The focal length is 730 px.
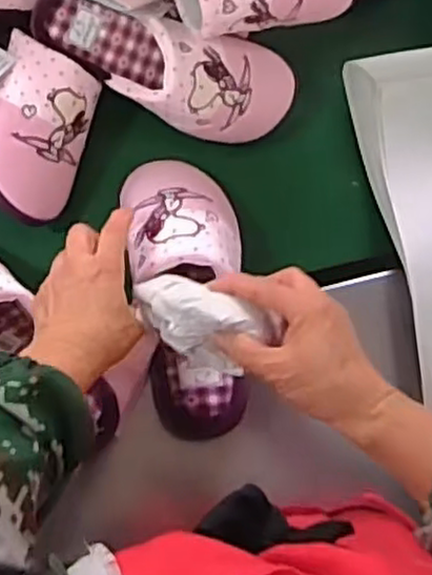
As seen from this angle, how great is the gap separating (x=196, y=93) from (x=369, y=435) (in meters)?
0.30

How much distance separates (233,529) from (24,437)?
148mm

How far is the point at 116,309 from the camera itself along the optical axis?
521mm

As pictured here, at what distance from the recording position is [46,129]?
617mm

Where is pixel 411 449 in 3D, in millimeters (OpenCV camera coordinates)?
(111, 90, 457)

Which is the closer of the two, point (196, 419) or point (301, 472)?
point (196, 419)

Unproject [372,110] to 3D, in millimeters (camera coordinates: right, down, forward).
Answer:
(146, -167, 692)

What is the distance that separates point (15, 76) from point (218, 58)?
179 mm

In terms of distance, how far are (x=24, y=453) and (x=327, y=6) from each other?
1.425 feet

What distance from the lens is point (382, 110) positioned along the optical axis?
2.246 feet

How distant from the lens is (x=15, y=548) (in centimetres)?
41.7

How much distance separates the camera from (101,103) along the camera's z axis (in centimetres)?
67.1

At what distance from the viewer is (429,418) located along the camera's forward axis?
0.46 m

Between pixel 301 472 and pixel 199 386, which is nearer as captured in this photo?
pixel 199 386

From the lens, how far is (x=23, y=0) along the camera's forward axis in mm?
604

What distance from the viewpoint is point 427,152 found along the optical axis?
2.221ft

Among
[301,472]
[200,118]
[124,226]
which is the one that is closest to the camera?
[124,226]

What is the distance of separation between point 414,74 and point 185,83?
0.21 metres

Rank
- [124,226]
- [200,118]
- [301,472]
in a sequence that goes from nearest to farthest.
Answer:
[124,226] < [200,118] < [301,472]

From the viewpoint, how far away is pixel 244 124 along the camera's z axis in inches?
25.87

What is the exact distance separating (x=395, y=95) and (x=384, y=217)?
112 mm

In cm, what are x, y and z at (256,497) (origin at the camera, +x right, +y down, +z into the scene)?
(1.8, 9.7, 37.0)
